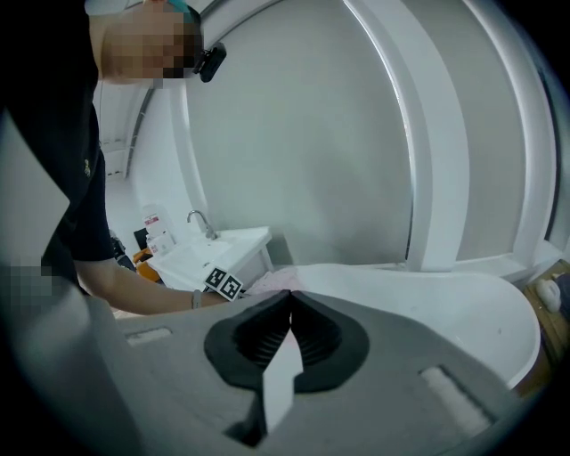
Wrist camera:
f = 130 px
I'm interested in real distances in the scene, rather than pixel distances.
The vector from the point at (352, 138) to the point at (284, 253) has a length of 0.87 meters.
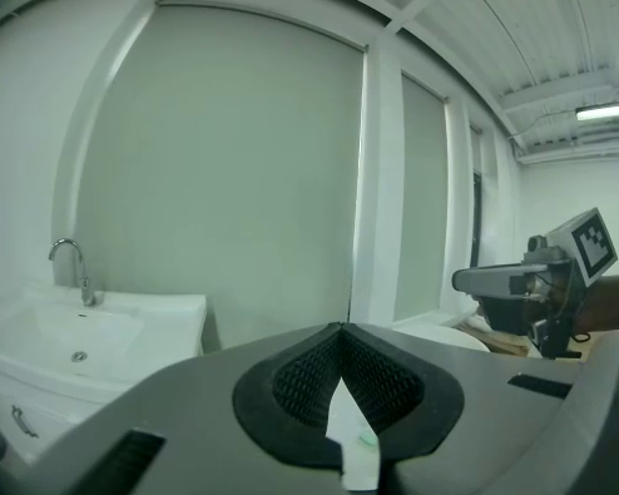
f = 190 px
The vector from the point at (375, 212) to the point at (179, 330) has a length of 1.05 meters.
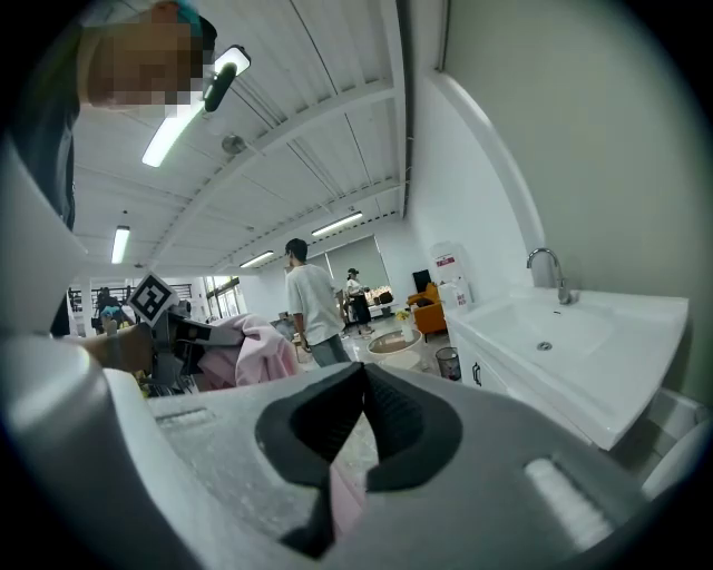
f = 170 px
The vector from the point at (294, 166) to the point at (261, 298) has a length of 4.03 meters.
